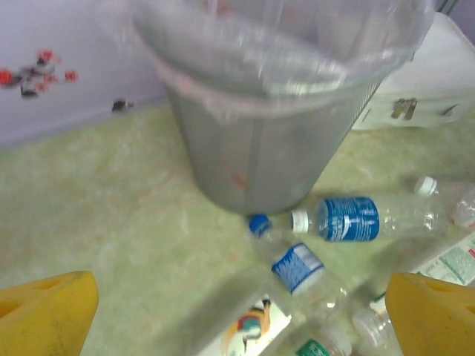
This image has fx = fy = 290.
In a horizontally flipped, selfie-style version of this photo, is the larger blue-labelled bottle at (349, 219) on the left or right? left
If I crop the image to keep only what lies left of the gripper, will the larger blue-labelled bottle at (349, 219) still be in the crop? no
